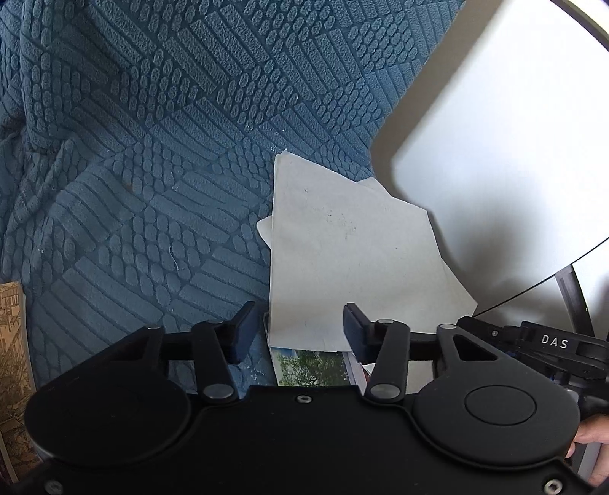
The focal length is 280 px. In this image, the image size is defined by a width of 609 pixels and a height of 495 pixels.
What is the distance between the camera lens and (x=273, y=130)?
23.9cm

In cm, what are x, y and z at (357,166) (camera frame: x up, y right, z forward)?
(7.5, 5.3, 27.6)

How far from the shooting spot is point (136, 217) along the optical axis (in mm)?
149

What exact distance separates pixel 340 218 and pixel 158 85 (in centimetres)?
17.9

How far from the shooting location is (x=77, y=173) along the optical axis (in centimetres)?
14.0

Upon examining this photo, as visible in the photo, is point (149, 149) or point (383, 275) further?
point (383, 275)

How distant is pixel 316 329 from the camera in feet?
0.536

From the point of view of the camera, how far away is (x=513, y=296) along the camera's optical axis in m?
0.266

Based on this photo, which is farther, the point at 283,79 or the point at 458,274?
the point at 458,274

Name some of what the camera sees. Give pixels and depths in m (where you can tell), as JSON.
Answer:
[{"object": "brown illustrated book", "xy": [11, 361]}, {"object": "white panel", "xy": [495, 152], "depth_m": 0.261}, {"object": "blue textured cover", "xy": [152, 152], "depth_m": 0.174}, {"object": "tree photo card", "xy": [312, 365], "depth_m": 0.150}]

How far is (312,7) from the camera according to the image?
0.532ft

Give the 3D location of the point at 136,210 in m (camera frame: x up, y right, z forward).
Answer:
(0.019, -0.103, 0.151)

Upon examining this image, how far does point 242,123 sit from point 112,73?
12.1 cm

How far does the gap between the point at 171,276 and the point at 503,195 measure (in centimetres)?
32.9

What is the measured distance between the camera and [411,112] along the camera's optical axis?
34.0 cm

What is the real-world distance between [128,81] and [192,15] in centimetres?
6.7

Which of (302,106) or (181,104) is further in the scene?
(302,106)

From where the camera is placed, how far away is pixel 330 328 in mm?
167
